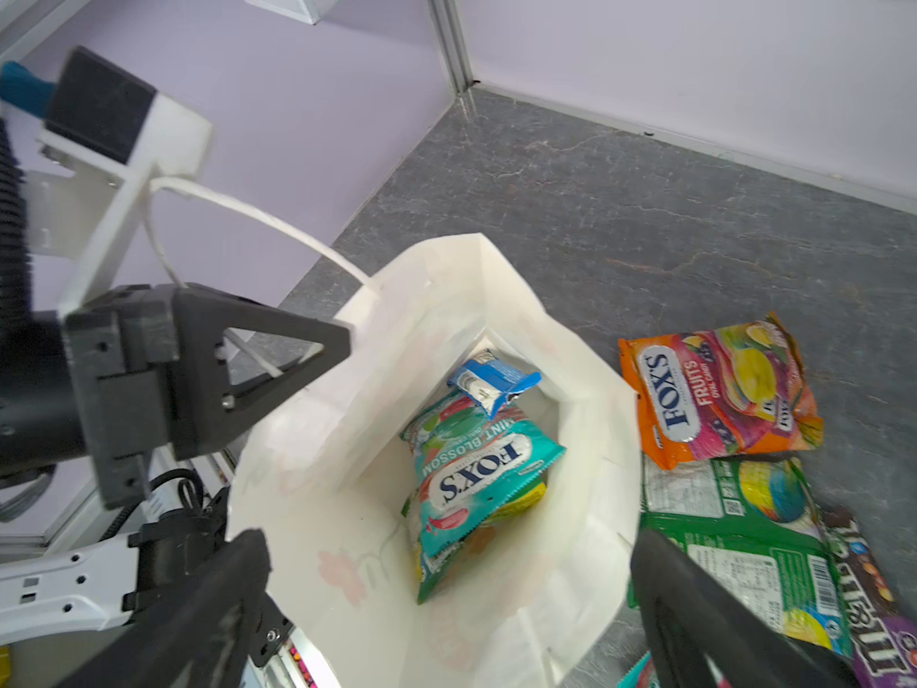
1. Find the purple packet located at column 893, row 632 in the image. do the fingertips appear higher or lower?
Higher.
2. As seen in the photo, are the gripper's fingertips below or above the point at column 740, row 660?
Above.
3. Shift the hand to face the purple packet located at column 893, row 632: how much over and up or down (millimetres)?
324 to the right / 221 down
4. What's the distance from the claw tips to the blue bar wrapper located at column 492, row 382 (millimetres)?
279
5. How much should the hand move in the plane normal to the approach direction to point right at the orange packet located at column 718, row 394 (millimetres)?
256 to the right / 125 down
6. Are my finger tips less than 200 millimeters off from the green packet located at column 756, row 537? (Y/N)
N.
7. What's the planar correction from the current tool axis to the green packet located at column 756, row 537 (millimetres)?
250 to the right / 192 down
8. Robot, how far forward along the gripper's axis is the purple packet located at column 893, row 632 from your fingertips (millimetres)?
92
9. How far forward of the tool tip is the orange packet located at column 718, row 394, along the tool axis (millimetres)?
234
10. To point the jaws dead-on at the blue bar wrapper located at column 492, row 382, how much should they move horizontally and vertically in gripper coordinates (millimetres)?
46 to the right / 120 down
